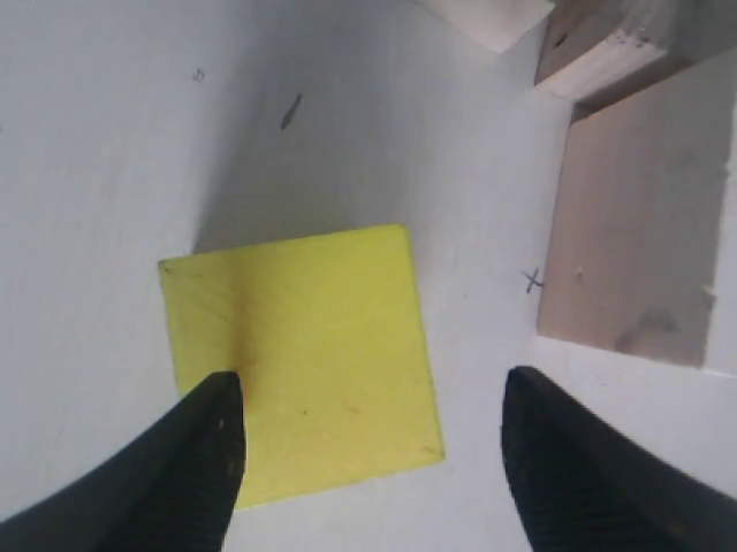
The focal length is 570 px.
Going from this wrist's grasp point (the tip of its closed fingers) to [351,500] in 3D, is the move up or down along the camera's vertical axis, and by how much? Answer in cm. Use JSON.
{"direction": "down", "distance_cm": 5.2}

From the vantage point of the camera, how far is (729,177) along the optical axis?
135mm

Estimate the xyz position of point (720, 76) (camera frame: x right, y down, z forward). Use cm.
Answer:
(8.9, -4.5, 14.4)

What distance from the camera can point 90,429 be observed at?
0.184 m

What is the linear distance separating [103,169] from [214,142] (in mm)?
37

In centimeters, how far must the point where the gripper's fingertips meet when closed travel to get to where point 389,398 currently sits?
1.9

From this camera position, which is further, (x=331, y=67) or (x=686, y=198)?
(x=331, y=67)

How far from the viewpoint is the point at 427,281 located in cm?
20.5

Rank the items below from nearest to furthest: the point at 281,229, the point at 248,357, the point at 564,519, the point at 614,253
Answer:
the point at 564,519, the point at 248,357, the point at 614,253, the point at 281,229

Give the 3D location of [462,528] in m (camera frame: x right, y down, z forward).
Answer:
(0.034, 0.098, 0.204)

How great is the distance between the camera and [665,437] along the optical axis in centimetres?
22.0

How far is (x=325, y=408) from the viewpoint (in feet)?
0.447

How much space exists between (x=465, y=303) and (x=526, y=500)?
106 millimetres

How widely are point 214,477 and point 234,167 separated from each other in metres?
0.118

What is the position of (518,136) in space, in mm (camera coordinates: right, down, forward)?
(57, -44, 214)

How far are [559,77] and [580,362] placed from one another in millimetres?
104

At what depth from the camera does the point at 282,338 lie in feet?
0.444

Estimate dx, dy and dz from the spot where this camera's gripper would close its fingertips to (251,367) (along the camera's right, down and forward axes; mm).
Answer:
(-28, -7, 14)

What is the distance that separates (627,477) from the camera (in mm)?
77

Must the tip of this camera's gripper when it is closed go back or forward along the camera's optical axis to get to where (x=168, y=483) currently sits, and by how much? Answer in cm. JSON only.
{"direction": "back", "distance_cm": 4.0}

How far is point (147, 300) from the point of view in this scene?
188 millimetres

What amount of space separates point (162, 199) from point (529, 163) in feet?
0.434

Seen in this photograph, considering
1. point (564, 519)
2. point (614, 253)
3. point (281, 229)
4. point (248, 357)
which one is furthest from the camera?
point (281, 229)

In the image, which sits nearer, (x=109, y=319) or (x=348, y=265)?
(x=348, y=265)

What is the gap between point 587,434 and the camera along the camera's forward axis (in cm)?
8.9

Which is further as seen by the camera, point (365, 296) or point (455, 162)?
point (455, 162)

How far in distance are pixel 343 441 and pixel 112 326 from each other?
9.4 cm
